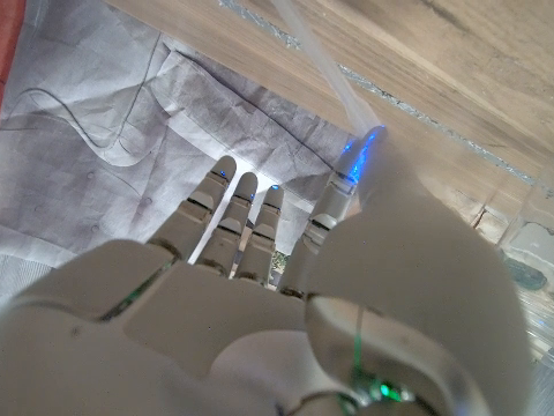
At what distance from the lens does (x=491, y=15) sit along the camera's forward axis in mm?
114

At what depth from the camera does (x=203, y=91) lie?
46.4 cm

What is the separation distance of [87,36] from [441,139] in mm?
542

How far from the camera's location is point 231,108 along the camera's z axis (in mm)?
478

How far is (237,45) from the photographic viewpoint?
1.030 feet

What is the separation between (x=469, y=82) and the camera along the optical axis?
0.552ft

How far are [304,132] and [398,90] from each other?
11.66 inches

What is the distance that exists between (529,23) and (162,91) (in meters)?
0.475

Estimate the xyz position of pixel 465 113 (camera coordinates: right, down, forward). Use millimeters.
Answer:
(151, -69, 211)

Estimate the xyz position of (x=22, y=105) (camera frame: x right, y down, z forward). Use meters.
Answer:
(-0.426, -0.157, 0.424)

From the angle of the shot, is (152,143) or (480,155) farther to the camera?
(152,143)

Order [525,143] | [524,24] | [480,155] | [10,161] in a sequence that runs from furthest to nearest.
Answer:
[10,161] > [480,155] > [525,143] > [524,24]

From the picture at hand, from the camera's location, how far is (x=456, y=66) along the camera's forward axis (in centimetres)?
15.8

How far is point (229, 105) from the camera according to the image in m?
0.477

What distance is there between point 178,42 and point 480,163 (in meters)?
0.479

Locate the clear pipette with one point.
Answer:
(323, 58)

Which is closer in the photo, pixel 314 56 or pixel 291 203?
pixel 314 56

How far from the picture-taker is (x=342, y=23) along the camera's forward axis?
0.169 meters
